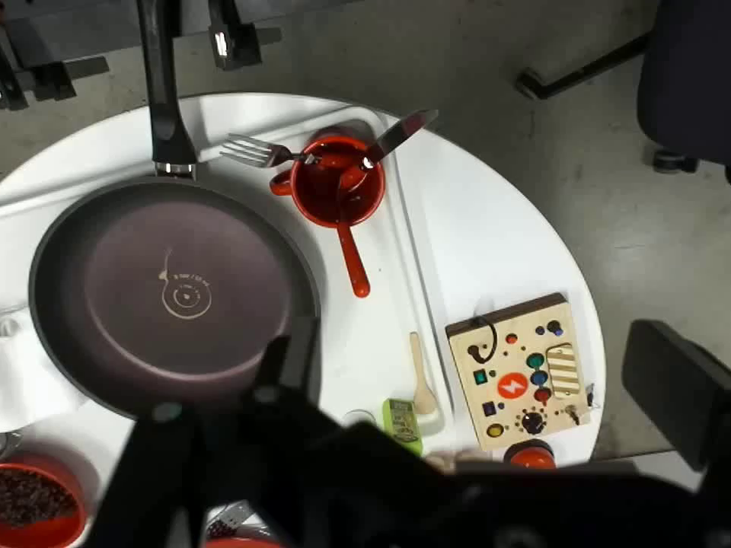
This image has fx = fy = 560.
<question>Camera-to-point x=448, y=82 range? [centimetres]</question>
<answer>130 cm or so.</answer>
<question>camera to point x=417, y=39 longer than camera to point x=442, y=237?</question>
<answer>Yes</answer>
<question>Going by depth from the camera, is point x=101, y=484 the nearer one relative to point x=90, y=361?</question>
<answer>No</answer>
<question>In this picture, how far from the camera is point x=70, y=172? [centimetres]</question>
<answer>59 cm, roughly.</answer>
